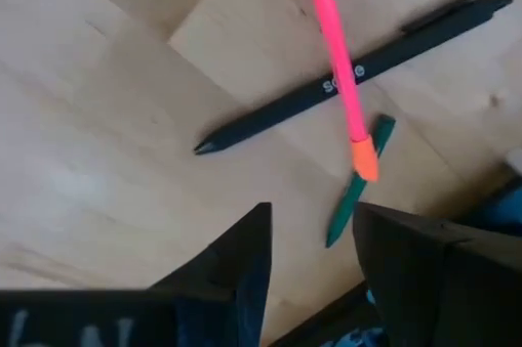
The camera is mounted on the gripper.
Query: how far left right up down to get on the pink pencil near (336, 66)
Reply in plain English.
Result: Along its own axes, the gripper should go toward the pink pencil near (336, 66) by 0.9 centimetres to the right and 4.5 centimetres up.
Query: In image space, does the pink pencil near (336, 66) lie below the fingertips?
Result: No.
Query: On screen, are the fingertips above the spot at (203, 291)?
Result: Yes.
